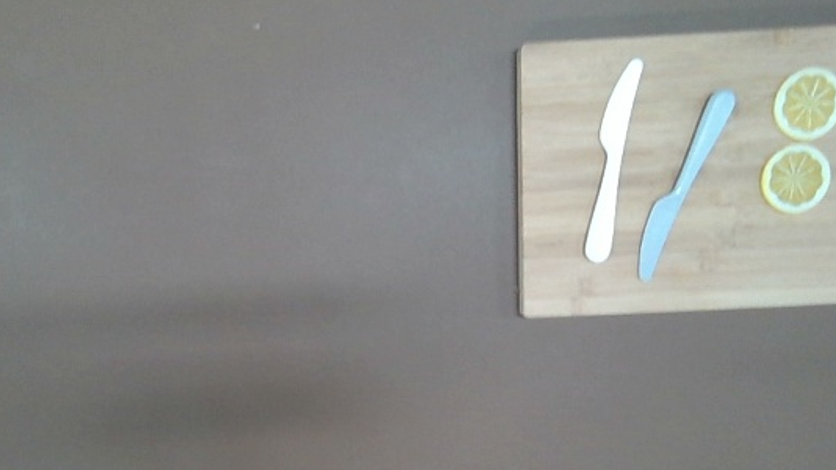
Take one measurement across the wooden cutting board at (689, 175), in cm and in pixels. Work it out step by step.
Actual span ≈ 23.9 cm
Opposite edges: (683, 35), (695, 309)
Apparent span = √((695 − 683)² + (309 − 35)²) = 274 px
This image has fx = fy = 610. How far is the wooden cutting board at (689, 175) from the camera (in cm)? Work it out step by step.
Depth = focal length × actual span ÷ apparent span = 610 × 23.9 ÷ 274 = 53.2 cm
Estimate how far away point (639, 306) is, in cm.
55.1
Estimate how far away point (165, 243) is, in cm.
56.2
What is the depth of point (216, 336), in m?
0.57
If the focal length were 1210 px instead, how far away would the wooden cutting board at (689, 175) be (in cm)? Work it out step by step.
Depth = focal length × actual span ÷ apparent span = 1210 × 23.9 ÷ 274 = 105.5 cm
